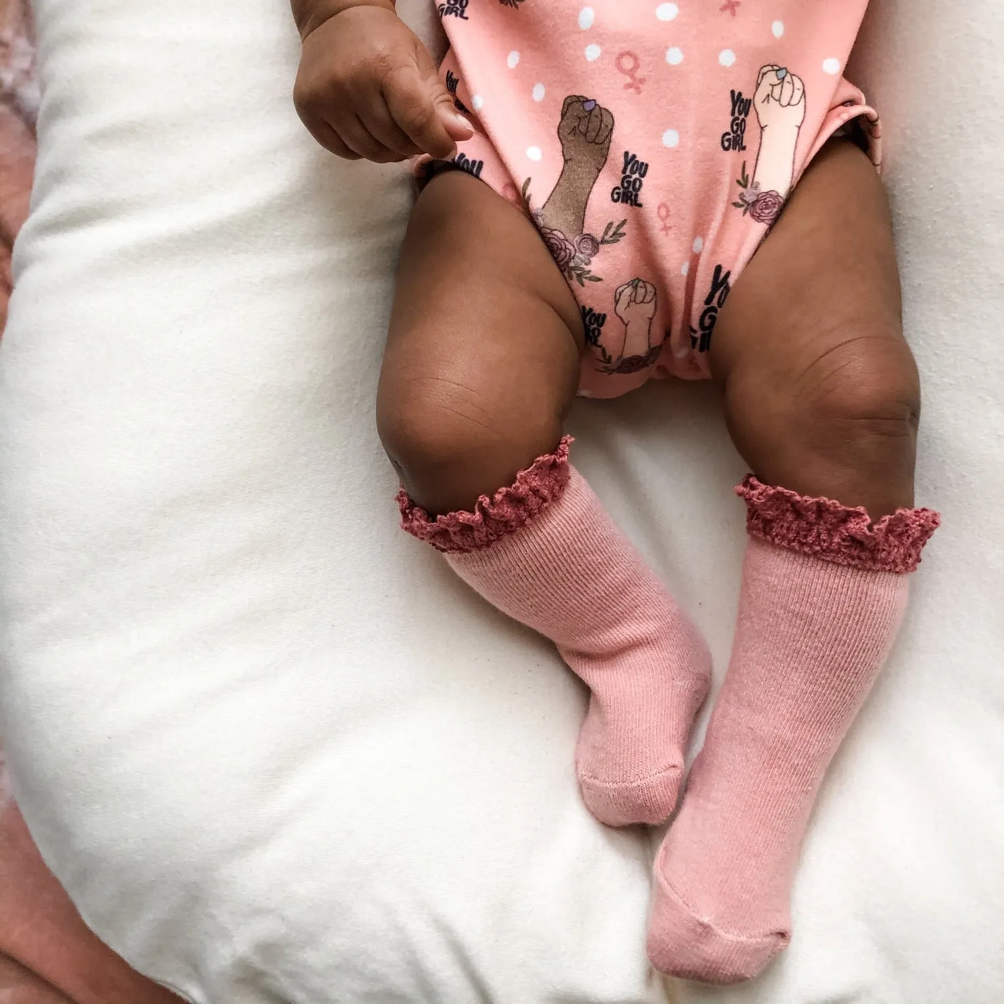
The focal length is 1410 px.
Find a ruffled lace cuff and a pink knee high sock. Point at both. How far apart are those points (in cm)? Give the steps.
Ruffled lace cuff: at (837, 528), depth ≈ 49.0 cm
Pink knee high sock: at (777, 726), depth ≈ 51.3 cm
Difference across the image ≈ 7.4 cm
Depth difference = 51.3 - 49.0 = 2.3 cm
Total distance = √(difference across the image² + depth difference²) = √(7.4² + 2.3²) = 7.7 cm
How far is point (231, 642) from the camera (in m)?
0.539
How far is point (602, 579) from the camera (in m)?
0.524
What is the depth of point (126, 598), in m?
0.535
